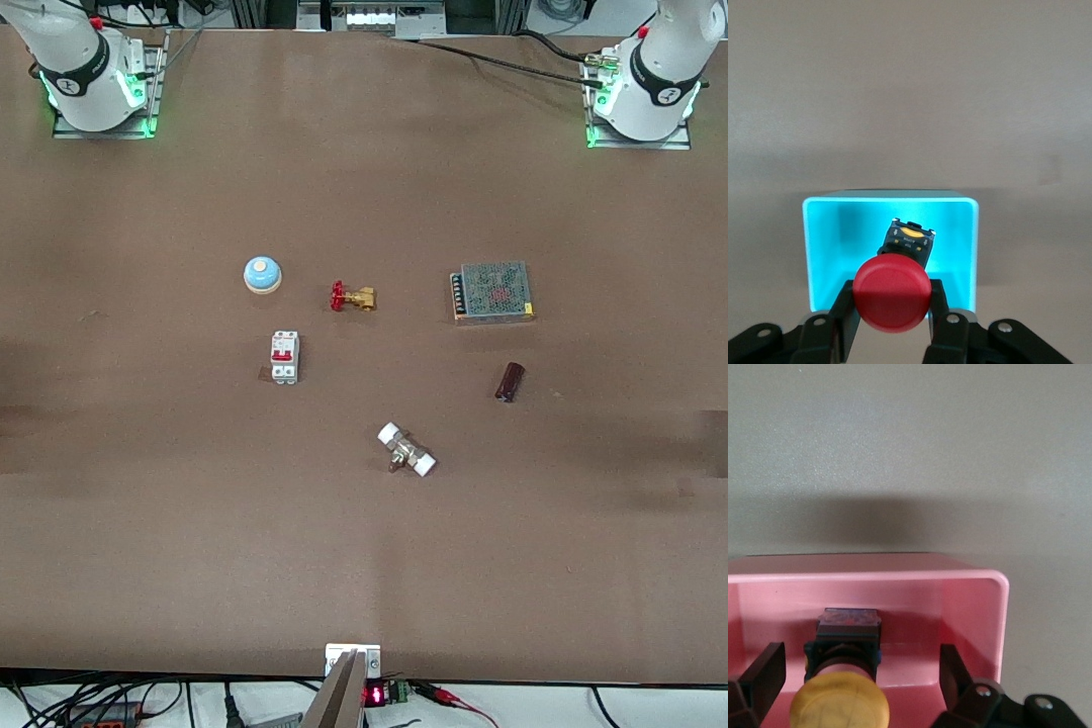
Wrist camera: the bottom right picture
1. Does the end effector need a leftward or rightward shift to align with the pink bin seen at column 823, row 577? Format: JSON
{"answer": "left"}
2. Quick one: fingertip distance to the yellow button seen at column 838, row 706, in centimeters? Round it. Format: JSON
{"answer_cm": 6}
